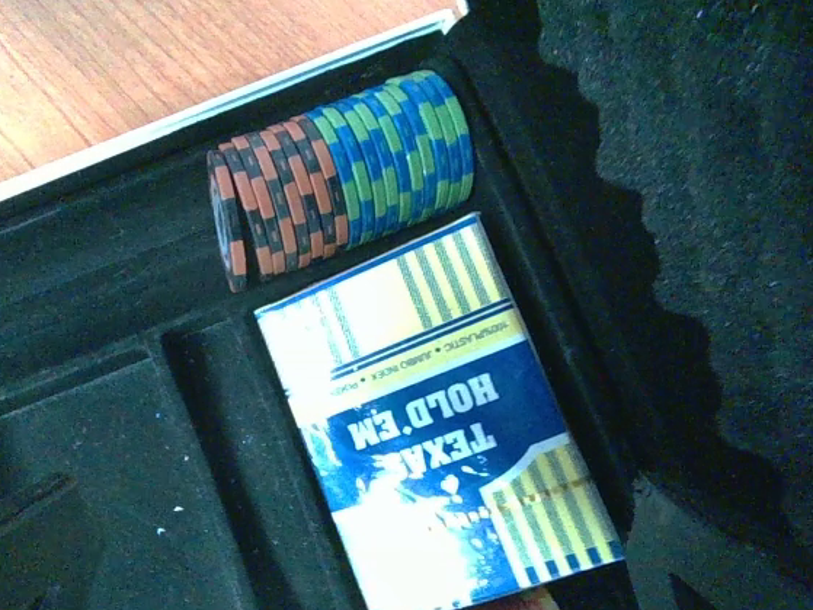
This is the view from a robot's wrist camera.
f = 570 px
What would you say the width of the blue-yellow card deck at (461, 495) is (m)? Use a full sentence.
The blue-yellow card deck at (461, 495) has a width of 0.062m.
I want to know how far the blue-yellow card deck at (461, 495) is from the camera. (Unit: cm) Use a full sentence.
The distance from the camera to the blue-yellow card deck at (461, 495) is 13.9cm.
